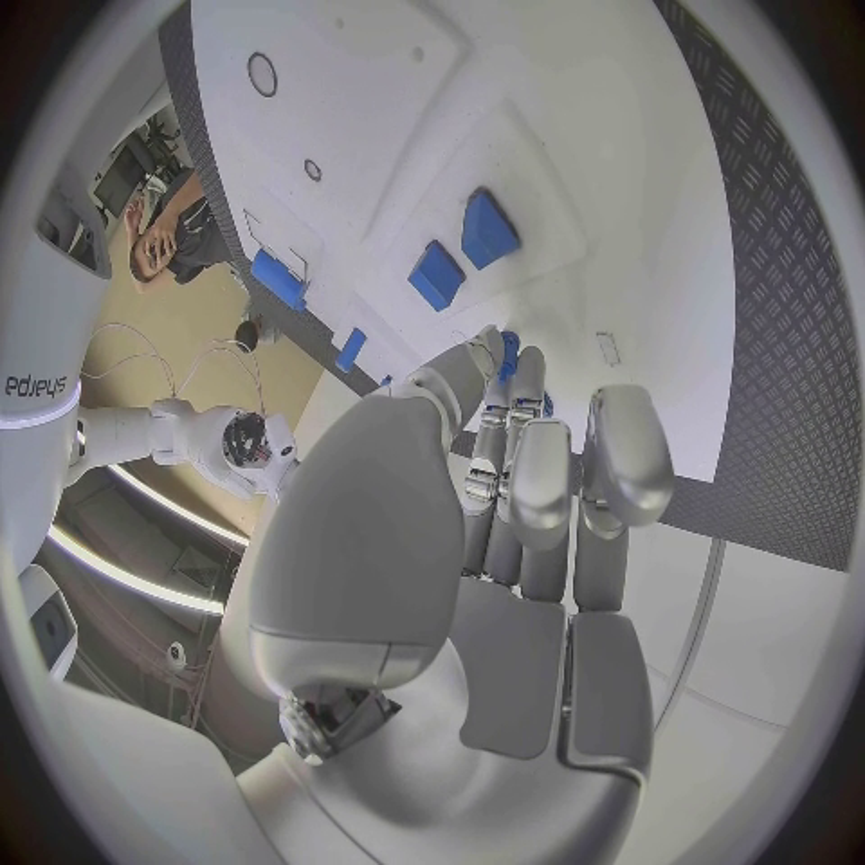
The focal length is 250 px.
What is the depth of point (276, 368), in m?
2.512
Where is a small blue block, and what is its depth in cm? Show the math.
Position in the image: (437, 274)
Edge pixels: (420, 258), (455, 294)
Span in pixels = sqrt((455 - 420)^2 + (294 - 258)^2) = 50 px
True span: about 2.2 cm
Distance = focal length * true span / span in pixels = 250 * 2.2 / 50 = 11.0 cm
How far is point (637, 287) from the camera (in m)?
0.072
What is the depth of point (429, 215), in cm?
9.3
